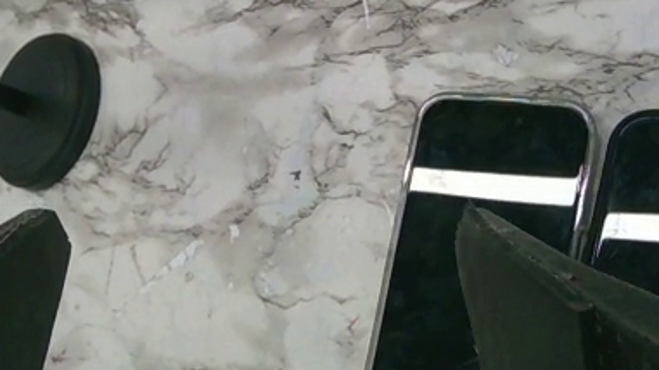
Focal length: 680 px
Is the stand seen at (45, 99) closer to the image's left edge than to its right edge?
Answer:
yes
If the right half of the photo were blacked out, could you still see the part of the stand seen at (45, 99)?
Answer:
yes
